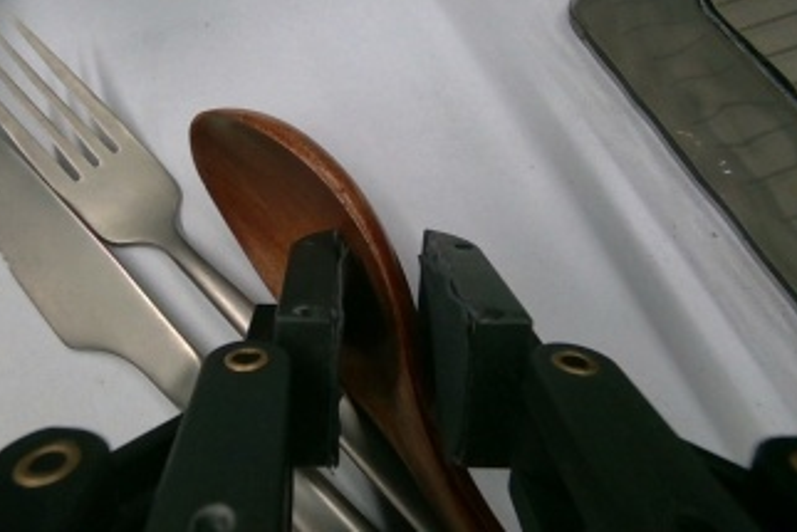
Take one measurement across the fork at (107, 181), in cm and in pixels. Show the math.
Actual span ≈ 2.3 cm
Edge pixels: (76, 212), (143, 146)
Span in pixels = sqrt((143 - 76)^2 + (212 - 146)^2) = 94 px
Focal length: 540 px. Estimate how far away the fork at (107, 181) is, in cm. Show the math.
Depth = focal length * actual span / span in pixels = 540 * 2.3 / 94 = 13.2 cm
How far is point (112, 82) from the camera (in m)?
0.152
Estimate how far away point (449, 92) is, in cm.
14.4
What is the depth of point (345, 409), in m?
0.090
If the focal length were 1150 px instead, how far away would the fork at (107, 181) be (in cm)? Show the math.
Depth = focal length * actual span / span in pixels = 1150 * 2.3 / 94 = 28.1 cm
